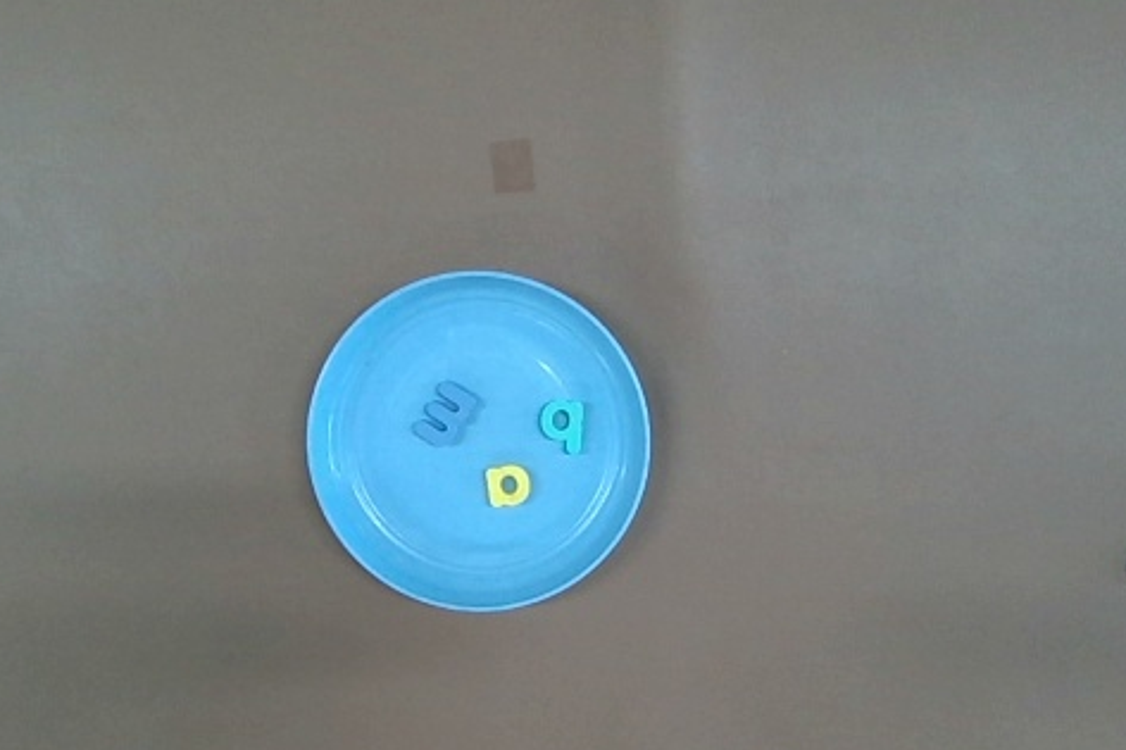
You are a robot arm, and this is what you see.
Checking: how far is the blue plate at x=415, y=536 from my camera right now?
55.5 cm.
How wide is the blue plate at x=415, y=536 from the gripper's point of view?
20.0 cm.
